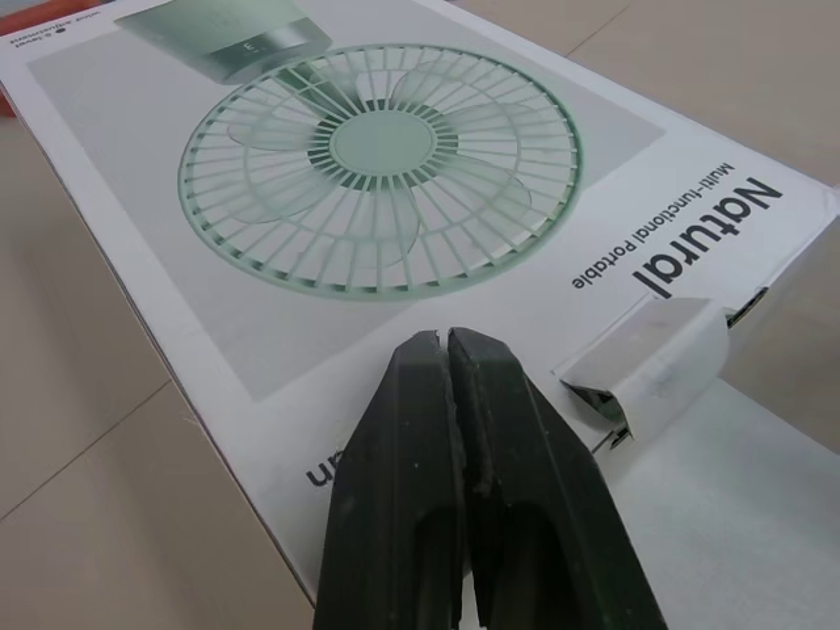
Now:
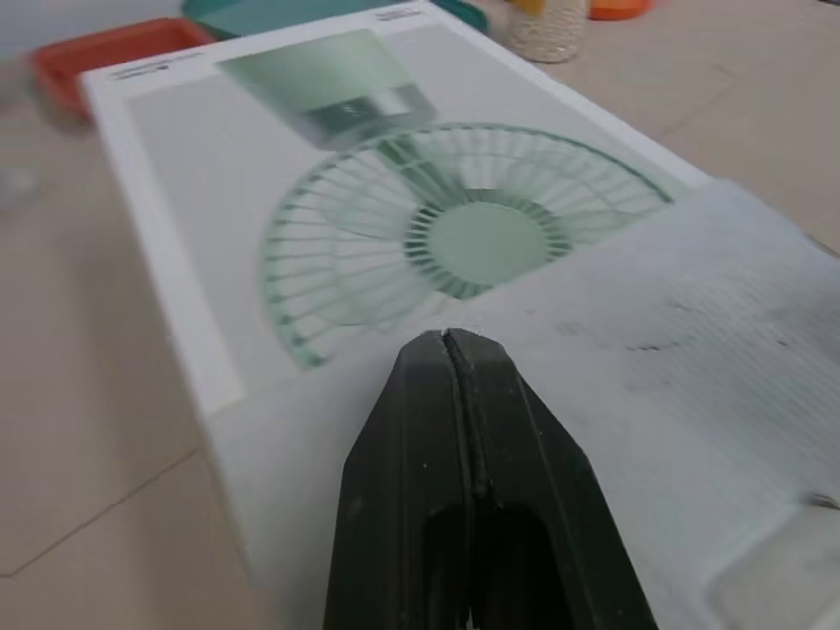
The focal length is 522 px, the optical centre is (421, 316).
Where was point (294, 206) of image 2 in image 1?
[205, 135]
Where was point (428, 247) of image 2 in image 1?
[330, 152]
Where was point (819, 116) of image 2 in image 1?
[716, 19]
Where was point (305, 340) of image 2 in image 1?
[225, 239]
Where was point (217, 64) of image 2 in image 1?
[117, 21]
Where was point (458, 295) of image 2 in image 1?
[359, 187]
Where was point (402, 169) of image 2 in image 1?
[302, 92]
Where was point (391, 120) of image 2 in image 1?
[289, 51]
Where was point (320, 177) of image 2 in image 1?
[227, 108]
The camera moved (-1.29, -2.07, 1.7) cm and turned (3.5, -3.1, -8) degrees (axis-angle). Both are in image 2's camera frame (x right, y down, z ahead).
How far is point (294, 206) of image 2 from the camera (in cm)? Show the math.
Same point in image 1: (205, 135)
Lens distortion: small
Without the rotation = (205, 135) rotated by (-3.5, 3.1, 8) degrees = (265, 148)
Disparity in y = 148 - 206 = -58 px
Pixels from centre = 148 - 316 = -168 px
Depth = (focal length * move down - pixels from centre * move ahead) / disparity = (522 * (-2.07) - (-168) * 1.7) / (-58) = (-1080.54 - (-285.6)) / (-58) = -794.94 / (-58) = 13.7 cm
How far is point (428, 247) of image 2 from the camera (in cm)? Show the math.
Same point in image 1: (330, 152)
Lens distortion: small
Without the rotation = (330, 152) rotated by (-3.5, 3.1, 8) degrees = (381, 179)
Disparity in y = 179 - 247 = -68 px
Pixels from centre = 179 - 316 = -137 px
Depth = (focal length * move down - pixels from centre * move ahead) / disparity = (522 * (-2.07) - (-137) * 1.7) / (-68) = (-1080.54 - (-232.9)) / (-68) = -847.64 / (-68) = 12.5 cm
